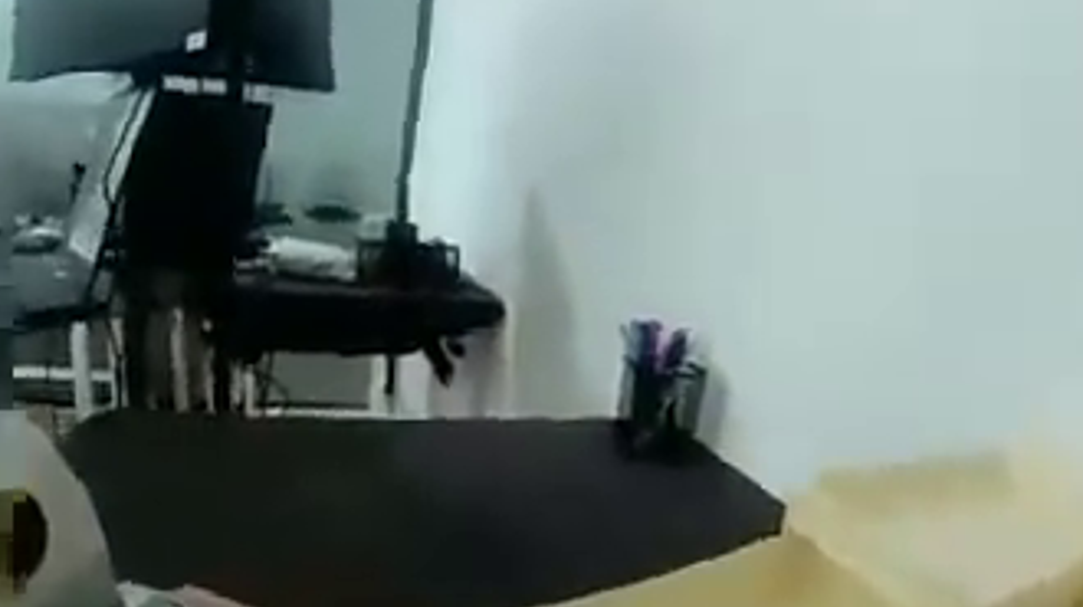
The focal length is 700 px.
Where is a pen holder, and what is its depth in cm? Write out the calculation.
Pixel: (658, 398)
Endpoints: (619, 407), (701, 412)
Span in pixels = sqrt((701 - 619)**2 + (412 - 407)**2) = 82 px
Real span ~ 9.3 cm
Distance = focal length * real span / span in pixels = 700 * 9.3 / 82 = 79.4 cm
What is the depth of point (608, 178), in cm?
106.1
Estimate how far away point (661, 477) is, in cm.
68.8
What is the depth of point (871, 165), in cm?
56.5
